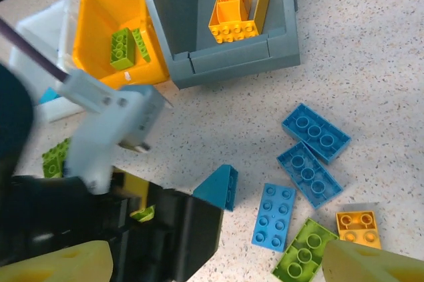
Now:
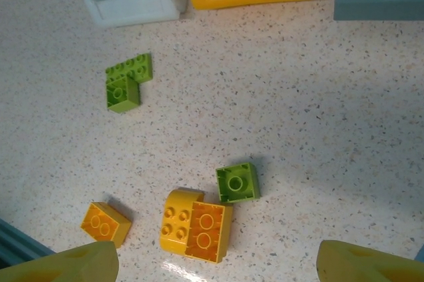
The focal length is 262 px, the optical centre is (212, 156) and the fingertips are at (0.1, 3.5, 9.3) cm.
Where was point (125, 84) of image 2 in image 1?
[57, 162]
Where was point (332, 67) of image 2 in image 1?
[190, 116]
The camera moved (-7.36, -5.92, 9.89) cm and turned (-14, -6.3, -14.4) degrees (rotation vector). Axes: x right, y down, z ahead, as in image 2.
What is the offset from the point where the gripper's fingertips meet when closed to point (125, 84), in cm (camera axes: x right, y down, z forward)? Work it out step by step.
Match in image 1: (57, 162)
Lens distortion: small
With the camera's turn undone = (57, 162) rotated by (14, 6.3, 14.4) degrees = (99, 64)
Shift in x = 99 - 125 = -26 px
Pixels from centre = 99 - 212 = -113 px
Depth = (focal length * move right - pixels from centre * move ahead) / shift = (262 * (-7.36) - (-113) * 9.89) / (-26) = (-1928.32 - (-1117.57)) / (-26) = -810.75 / (-26) = 31.2 cm
Right of the camera = (x - centre x) * depth / focal length = (125 - 212) * 31.2 / 262 = -10.4 cm
Down from the camera = (y - centre y) * depth / focal length = (84 - 156) * 31.2 / 262 = -8.6 cm
From the fingertips = (right, down, depth) - fingertips = (-10.4, -8.6, 31.2) - (0.1, 3.5, 9.3) = (-10.5, -12.1, 21.9) cm
Would the fingertips close on that exact spot? no
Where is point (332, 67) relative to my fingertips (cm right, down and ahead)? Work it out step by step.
Match in image 1: (190, 116)
Lens distortion: small
With the camera's turn undone = (190, 116) rotated by (14, 6.3, 14.4) degrees = (238, 46)
Shift in x = 238 - 332 = -94 px
Pixels from centre = 238 - 212 = 26 px
Depth = (focal length * move right - pixels from centre * move ahead) / shift = (262 * (-7.36) - 26 * 9.89) / (-94) = (-1928.32 - 257.14) / (-94) = -2185.46 / (-94) = 23.2 cm
Right of the camera = (x - centre x) * depth / focal length = (332 - 212) * 23.2 / 262 = 10.6 cm
Down from the camera = (y - centre y) * depth / focal length = (67 - 156) * 23.2 / 262 = -7.9 cm
From the fingertips = (right, down, depth) - fingertips = (10.6, -7.9, 23.2) - (0.1, 3.5, 9.3) = (10.5, -11.4, 13.9) cm
Would the fingertips close on that exact spot? no
